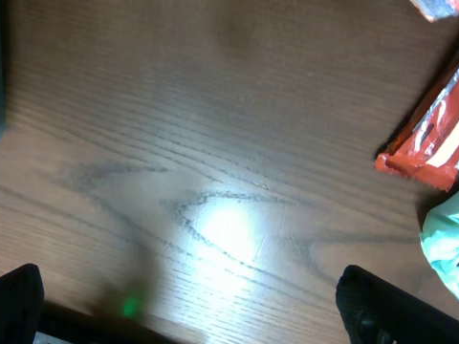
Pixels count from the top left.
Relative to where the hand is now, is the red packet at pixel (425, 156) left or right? right
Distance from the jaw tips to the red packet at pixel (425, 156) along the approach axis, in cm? 12.0 cm
